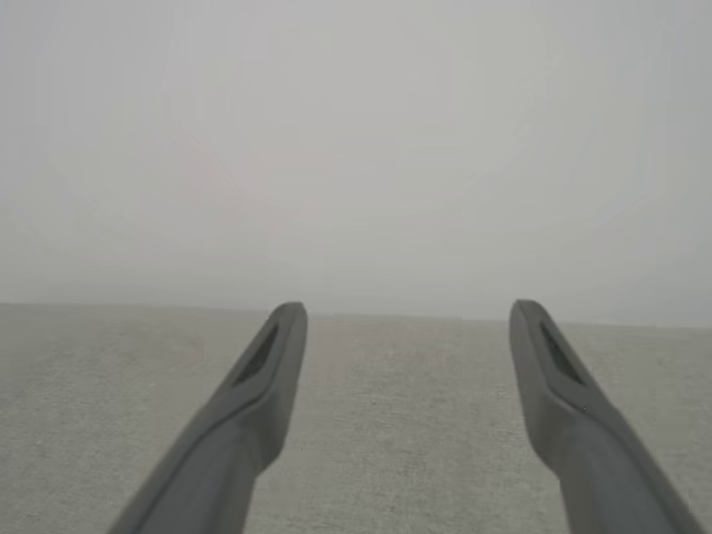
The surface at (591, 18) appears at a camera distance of 39.8 centimetres.
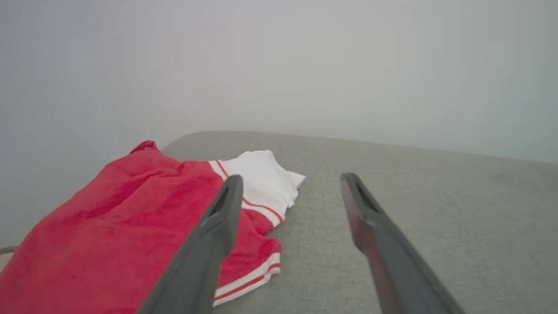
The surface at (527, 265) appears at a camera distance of 23.0 centimetres.
